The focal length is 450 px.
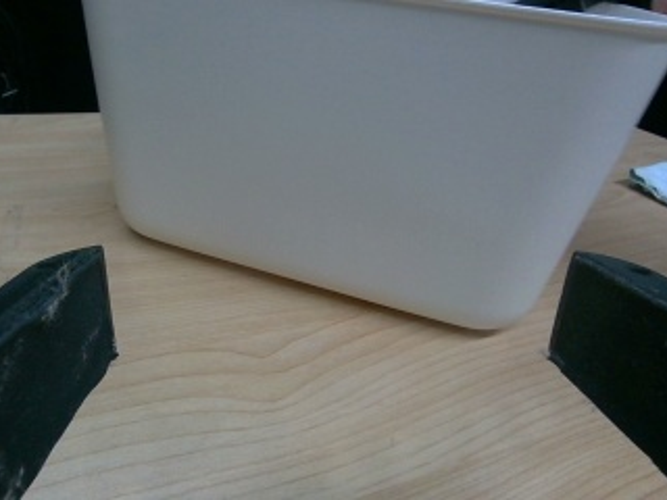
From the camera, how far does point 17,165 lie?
32.8 cm

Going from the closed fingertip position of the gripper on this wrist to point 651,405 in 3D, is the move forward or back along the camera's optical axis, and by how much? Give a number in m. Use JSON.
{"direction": "back", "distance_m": 0.039}

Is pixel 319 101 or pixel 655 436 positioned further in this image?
pixel 319 101

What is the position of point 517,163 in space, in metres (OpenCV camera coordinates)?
(0.077, -0.036, 0.198)

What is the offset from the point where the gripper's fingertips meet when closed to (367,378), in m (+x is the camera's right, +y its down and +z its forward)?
(0.017, 0.050, 0.093)

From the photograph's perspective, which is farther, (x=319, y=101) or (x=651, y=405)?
(x=319, y=101)

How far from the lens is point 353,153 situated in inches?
8.26

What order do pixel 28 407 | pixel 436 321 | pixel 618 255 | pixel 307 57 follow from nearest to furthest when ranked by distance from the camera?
pixel 28 407 < pixel 307 57 < pixel 436 321 < pixel 618 255

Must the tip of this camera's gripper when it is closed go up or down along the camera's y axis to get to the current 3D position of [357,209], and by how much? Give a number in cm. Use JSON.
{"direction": "up", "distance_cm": 2.7}

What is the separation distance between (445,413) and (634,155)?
0.484 metres

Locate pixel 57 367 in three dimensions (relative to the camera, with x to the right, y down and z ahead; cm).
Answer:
(-4.5, 1.9, 7.0)

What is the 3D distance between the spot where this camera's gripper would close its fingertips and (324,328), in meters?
0.120

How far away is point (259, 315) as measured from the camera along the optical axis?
23.0cm

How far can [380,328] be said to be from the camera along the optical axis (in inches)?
9.30

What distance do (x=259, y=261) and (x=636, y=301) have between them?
0.642ft

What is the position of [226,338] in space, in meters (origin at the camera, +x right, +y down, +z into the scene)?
(-0.052, 0.042, 0.213)

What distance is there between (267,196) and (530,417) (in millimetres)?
156

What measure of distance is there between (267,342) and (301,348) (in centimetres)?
1.6

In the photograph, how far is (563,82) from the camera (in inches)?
7.02

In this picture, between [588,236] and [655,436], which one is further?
[588,236]

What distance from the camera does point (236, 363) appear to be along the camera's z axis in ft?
0.659

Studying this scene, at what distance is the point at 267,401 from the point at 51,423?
0.411 ft

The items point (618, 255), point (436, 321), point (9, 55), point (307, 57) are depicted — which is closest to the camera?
point (307, 57)

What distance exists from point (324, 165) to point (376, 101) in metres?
0.038

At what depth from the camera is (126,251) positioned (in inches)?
10.11

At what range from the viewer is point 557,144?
0.190 m

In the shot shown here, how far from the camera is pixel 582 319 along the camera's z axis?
0.088m
